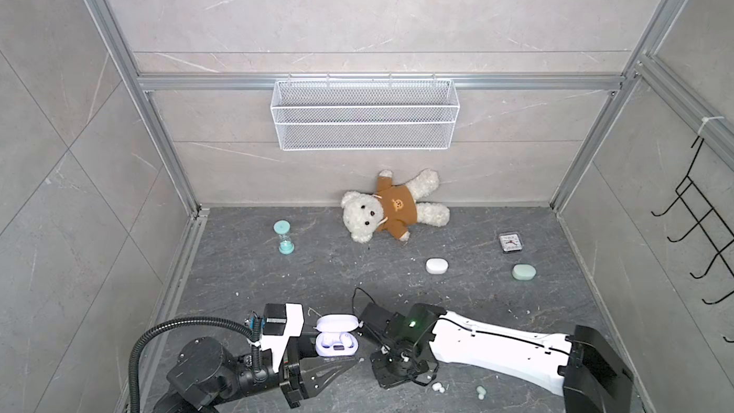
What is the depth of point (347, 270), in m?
1.07
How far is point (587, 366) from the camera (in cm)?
50.8
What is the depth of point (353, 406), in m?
0.84
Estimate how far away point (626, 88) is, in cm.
93.6
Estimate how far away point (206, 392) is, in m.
0.47
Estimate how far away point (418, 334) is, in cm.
57.0
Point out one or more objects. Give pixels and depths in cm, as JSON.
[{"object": "green earbud charging case", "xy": [521, 271], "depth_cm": 105.6}, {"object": "white earbud charging case", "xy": [434, 265], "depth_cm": 106.4}, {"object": "small square clock", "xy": [510, 242], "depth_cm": 111.1}, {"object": "white teddy bear brown shirt", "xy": [393, 208], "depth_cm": 112.6}, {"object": "white wire mesh basket", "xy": [412, 116], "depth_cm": 90.9}]
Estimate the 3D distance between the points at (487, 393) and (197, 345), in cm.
65.9
